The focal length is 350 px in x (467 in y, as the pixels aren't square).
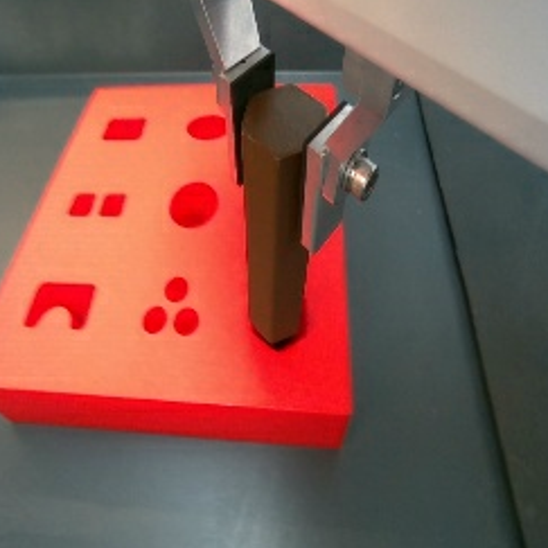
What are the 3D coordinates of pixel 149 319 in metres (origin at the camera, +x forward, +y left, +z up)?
(0.220, 0.078, -0.021)

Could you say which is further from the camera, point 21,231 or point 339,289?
point 21,231

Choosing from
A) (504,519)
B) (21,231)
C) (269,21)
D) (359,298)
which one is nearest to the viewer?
(504,519)

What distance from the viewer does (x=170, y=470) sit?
0.223m

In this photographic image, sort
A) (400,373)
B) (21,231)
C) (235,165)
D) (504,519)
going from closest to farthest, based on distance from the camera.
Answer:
1. (235,165)
2. (504,519)
3. (400,373)
4. (21,231)

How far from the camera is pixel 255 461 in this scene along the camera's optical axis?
22.4 cm

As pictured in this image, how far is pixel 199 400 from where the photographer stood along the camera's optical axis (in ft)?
0.630

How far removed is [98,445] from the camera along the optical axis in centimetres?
23.0

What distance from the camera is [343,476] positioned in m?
0.219

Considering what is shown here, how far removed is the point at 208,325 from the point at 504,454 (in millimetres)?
188

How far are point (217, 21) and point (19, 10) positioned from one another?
1.374ft

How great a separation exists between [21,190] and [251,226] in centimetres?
31.4

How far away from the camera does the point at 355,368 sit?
0.251 meters

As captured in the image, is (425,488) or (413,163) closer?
(425,488)

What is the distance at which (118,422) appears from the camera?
224mm

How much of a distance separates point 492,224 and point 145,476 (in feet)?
0.914

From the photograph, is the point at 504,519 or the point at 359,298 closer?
the point at 504,519

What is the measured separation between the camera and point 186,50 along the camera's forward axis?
412mm

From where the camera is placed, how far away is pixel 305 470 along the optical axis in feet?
0.726

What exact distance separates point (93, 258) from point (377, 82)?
0.209 m

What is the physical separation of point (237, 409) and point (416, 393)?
12.6 cm

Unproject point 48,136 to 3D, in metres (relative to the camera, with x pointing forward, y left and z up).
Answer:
(0.381, 0.252, 0.116)

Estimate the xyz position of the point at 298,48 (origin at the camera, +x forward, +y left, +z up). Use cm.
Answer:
(40.2, -2.9, 19.5)
